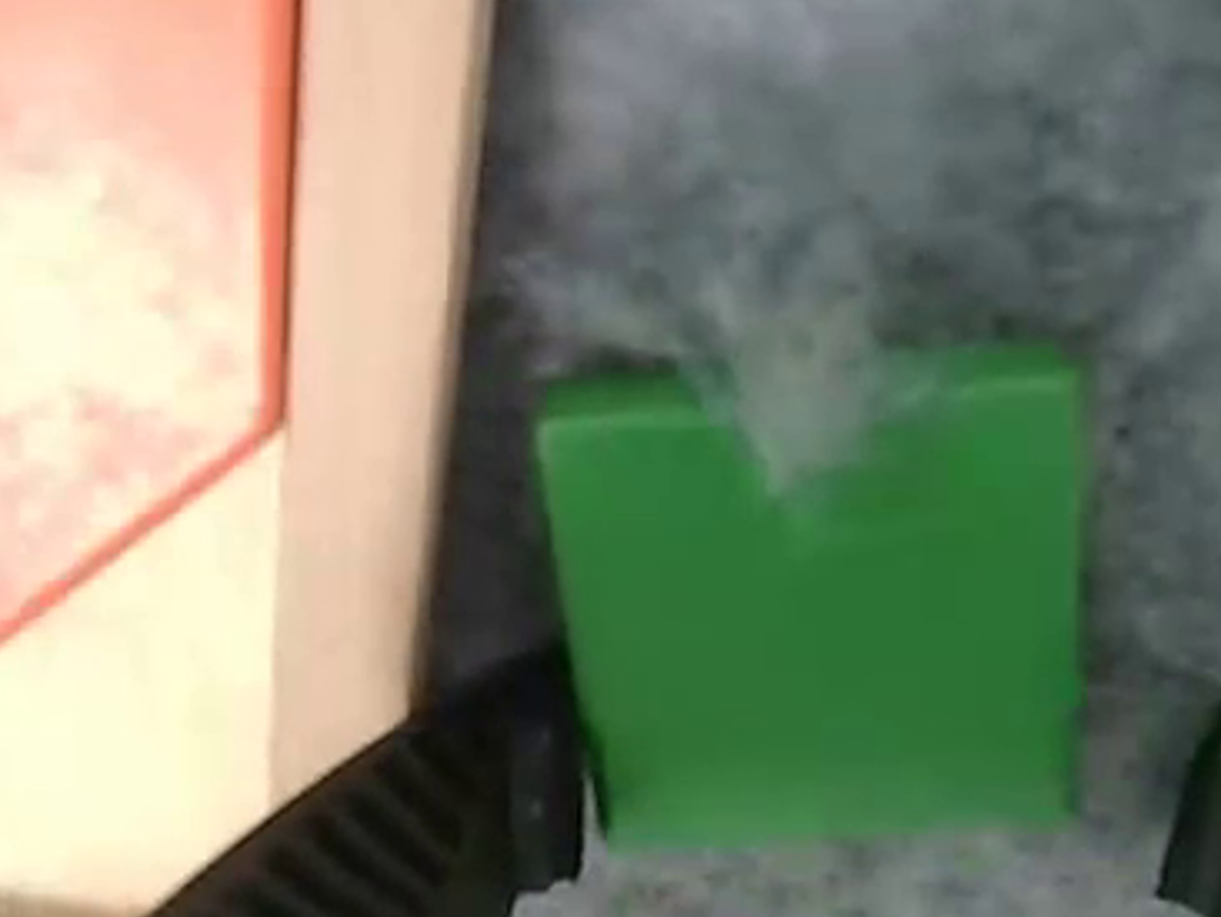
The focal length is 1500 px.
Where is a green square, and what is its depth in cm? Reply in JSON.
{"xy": [835, 658], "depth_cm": 10.8}
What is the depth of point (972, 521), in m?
0.103
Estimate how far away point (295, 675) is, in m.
0.107
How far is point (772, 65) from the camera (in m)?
0.093
